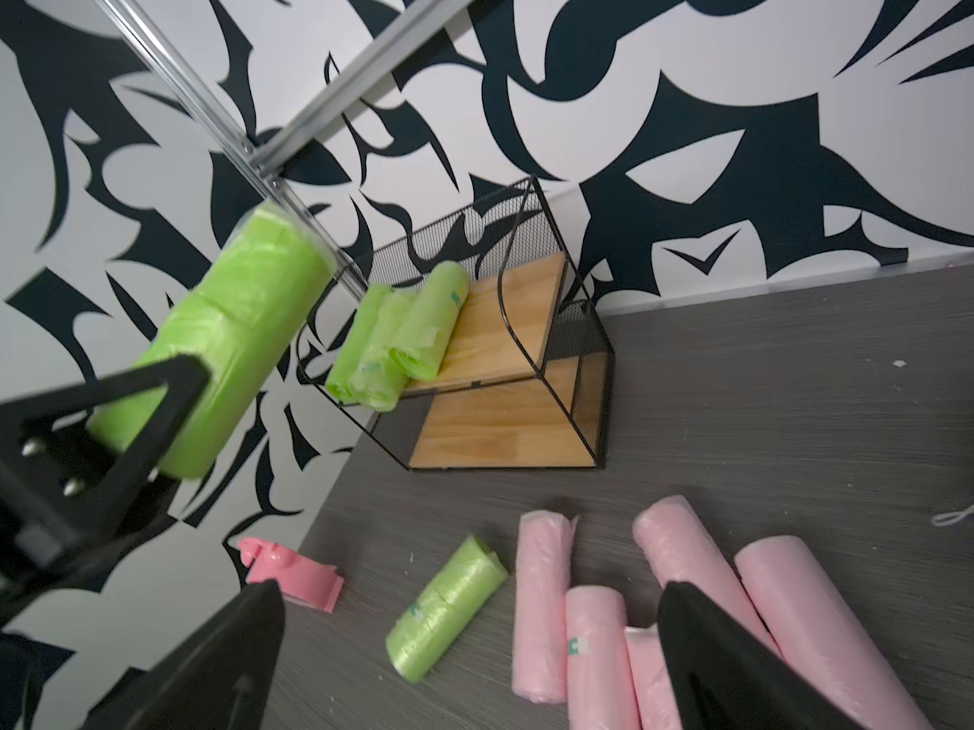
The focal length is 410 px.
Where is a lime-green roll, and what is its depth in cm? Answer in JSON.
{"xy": [423, 336], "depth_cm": 41.1}
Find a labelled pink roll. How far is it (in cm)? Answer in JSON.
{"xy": [602, 703], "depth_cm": 28.9}
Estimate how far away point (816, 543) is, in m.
0.32
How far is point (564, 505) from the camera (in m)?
0.45
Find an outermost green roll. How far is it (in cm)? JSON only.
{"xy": [347, 363], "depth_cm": 46.6}
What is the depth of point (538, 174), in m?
0.52
